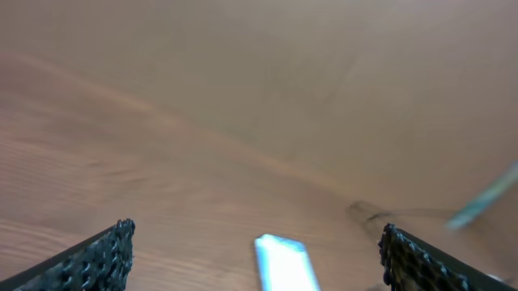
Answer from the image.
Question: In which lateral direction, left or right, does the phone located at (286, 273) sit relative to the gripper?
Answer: For the phone located at (286, 273), it's right.

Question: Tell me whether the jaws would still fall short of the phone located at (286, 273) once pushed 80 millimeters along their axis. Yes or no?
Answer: yes

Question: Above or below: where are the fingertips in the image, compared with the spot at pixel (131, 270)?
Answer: In the image, the fingertips are above the spot at pixel (131, 270).

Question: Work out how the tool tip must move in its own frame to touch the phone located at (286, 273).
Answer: Go 37 millimeters right, 241 millimeters down and 173 millimeters forward.

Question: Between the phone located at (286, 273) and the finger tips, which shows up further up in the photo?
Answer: In the photo, the finger tips appear further up.

